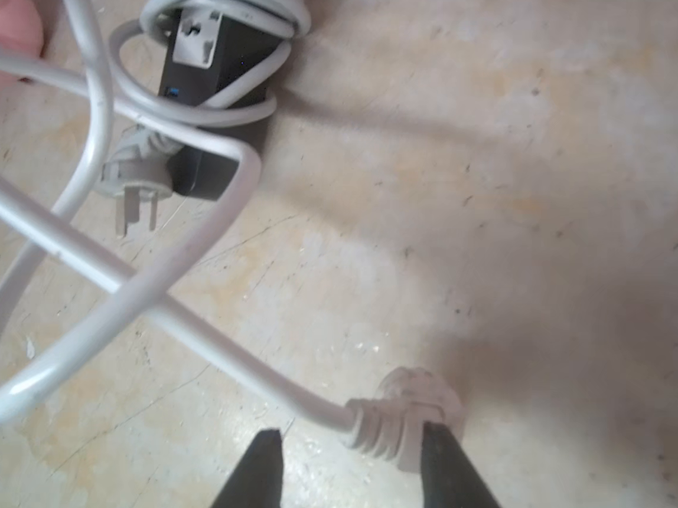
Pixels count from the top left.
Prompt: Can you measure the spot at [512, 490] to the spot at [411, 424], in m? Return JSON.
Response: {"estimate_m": 0.059}

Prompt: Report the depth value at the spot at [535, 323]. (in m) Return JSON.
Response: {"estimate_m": 0.163}

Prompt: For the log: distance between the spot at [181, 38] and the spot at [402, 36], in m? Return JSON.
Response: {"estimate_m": 0.112}

